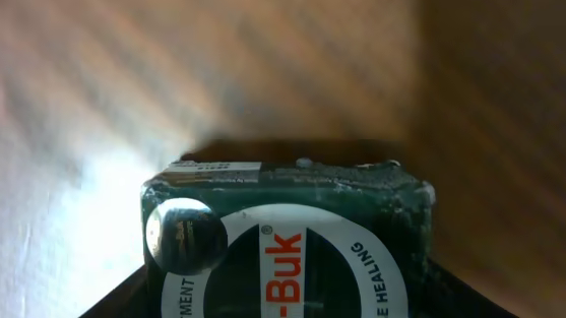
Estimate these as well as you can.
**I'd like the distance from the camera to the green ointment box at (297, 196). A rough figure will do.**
6 cm.

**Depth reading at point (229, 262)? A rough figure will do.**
7 cm.

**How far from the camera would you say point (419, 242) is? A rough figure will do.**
7 cm.

